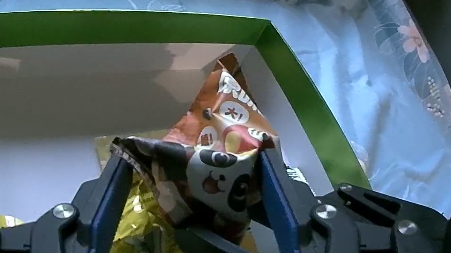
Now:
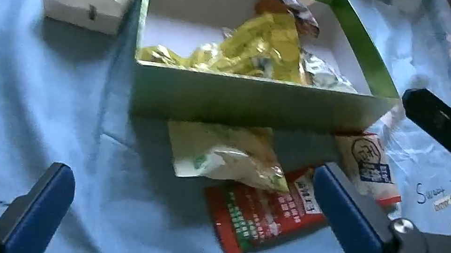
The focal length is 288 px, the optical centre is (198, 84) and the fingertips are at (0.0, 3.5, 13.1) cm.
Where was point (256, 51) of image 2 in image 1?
[133, 221]
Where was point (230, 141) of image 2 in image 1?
out of view
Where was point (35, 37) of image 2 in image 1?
out of view
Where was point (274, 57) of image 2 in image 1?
[161, 225]
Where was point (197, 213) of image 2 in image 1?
out of view
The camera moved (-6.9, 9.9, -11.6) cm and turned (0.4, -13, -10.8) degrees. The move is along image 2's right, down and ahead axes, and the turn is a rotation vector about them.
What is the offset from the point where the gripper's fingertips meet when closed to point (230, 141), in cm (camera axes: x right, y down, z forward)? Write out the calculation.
Same point in image 1: out of view, so can't triangulate
Depth by eye ≈ 22.5 cm
Right of the camera = (x − centre x) × depth / focal length = (230 − 198) × 22.5 / 288 = 2.5 cm
Down from the camera = (y − centre y) × depth / focal length = (141 − 84) × 22.5 / 288 = 4.5 cm
From the fingertips = (right, down, depth) − fingertips = (2.5, 4.5, 22.5) − (0.0, 3.5, 13.1) = (2.5, 1.0, 9.4) cm
Between the fingers? no
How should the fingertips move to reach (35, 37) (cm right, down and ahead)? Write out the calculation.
Same point in image 1: out of view, so can't triangulate
Depth by eye ≈ 25.1 cm
Right of the camera ≈ -16.2 cm
Down from the camera ≈ -4.7 cm
From the fingertips = (right, down, depth) − fingertips = (-16.2, -4.7, 25.1) − (0.0, 3.5, 13.1) = (-16.2, -8.2, 12.0) cm
Between the fingers? no
